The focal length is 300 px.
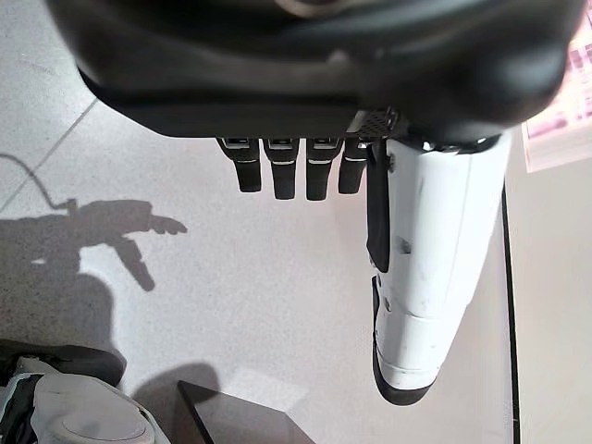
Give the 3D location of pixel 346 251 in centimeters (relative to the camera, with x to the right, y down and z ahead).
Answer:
(12.6, 10.1, 93.4)

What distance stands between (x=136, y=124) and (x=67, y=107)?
0.361ft

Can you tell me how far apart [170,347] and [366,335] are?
571mm

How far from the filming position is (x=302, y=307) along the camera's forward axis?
780 millimetres

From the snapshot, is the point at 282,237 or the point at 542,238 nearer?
the point at 282,237

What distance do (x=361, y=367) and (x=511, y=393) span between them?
112.5cm

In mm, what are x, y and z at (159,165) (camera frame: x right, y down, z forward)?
(-296, -108, 611)

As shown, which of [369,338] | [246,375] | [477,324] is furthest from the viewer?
[477,324]

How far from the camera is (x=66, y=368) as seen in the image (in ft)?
1.432

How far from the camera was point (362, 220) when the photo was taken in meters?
1.018

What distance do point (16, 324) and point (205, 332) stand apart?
0.289m

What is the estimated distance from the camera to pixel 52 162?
508 mm

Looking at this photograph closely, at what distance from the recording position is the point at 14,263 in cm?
45.3

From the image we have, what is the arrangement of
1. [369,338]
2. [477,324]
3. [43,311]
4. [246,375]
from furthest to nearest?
[477,324] > [369,338] > [246,375] > [43,311]

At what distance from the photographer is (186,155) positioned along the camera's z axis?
0.649 m

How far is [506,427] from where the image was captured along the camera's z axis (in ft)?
4.527

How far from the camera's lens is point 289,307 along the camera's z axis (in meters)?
0.752

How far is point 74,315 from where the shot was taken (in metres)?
0.484

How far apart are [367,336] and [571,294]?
1.209 metres

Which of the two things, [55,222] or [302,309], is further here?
[302,309]

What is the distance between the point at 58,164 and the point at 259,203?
1.277 ft

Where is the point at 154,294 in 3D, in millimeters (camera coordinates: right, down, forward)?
(-280, 141, 559)

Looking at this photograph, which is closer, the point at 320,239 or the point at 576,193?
the point at 320,239
